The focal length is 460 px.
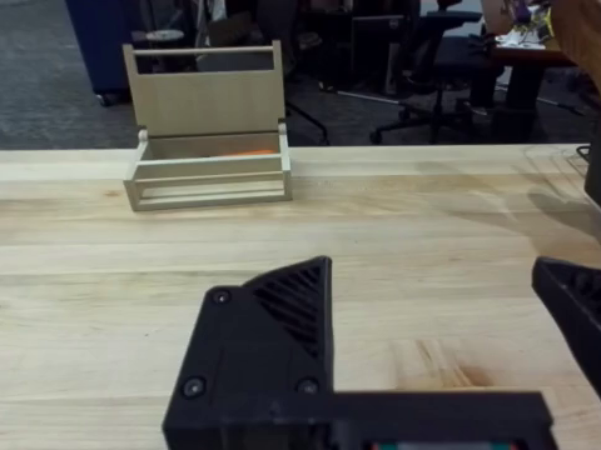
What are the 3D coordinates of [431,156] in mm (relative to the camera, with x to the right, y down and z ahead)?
(184, -96, 630)

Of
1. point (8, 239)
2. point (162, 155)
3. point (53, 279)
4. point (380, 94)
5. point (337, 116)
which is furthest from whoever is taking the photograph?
point (380, 94)

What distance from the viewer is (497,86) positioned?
2534mm

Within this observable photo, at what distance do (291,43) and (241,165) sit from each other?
6.473 ft

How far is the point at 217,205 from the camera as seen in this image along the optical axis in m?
0.544

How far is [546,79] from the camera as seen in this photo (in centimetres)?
337.6

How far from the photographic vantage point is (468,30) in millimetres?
2192

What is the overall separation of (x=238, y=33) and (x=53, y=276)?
9.288 feet

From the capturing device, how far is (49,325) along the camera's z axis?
0.400m

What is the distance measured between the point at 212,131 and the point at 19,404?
0.377 meters

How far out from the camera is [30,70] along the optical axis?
4007mm

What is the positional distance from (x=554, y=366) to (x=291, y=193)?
0.328 meters

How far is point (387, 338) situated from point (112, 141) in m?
2.787

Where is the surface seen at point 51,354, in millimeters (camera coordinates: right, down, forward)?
(-195, 102, 375)

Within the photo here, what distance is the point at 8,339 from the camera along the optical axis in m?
0.389

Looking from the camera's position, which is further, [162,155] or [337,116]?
[337,116]

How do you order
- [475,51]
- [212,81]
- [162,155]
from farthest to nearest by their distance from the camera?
1. [475,51]
2. [162,155]
3. [212,81]

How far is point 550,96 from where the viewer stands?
10.558 ft

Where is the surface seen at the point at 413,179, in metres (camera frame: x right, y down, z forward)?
(0.146, -0.059, 0.579)

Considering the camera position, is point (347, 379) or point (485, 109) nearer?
point (347, 379)

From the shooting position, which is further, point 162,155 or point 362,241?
point 162,155

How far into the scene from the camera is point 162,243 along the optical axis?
0.489m

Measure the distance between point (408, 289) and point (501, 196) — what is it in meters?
0.211
